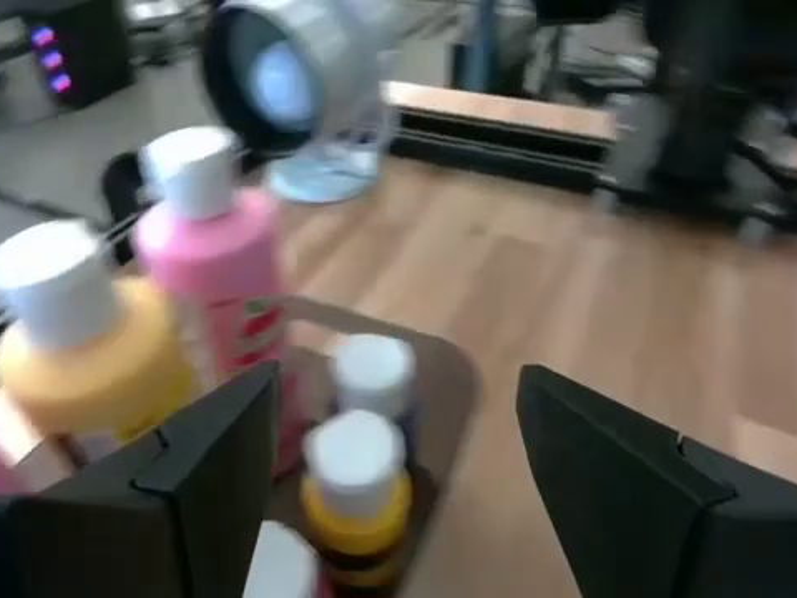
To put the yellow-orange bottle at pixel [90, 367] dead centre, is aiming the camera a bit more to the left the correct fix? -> yes
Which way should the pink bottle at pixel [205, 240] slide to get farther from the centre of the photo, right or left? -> left
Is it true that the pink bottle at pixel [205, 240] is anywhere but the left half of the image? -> no
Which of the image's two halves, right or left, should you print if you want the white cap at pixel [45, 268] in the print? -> left
